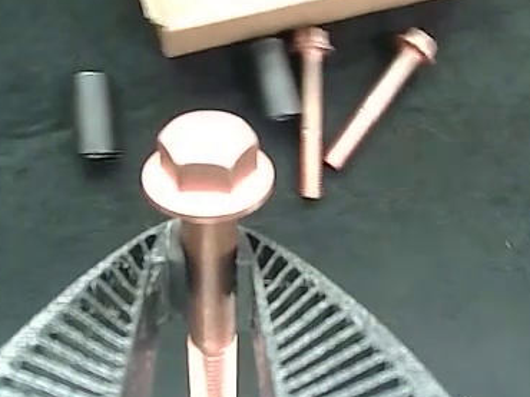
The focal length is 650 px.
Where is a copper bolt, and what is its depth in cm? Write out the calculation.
Location: (417, 49)
Endpoints: (328, 149), (427, 35)
Size in pixels = √((427 − 328)² + (149 − 35)²) = 151 px
Real size ≈ 7.2 cm
Distance from the camera = focal length × real size / size in pixels = 650 × 7.2 / 151 = 31.0 cm
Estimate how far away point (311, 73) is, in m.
0.300
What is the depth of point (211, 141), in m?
0.109
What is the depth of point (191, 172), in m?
0.108
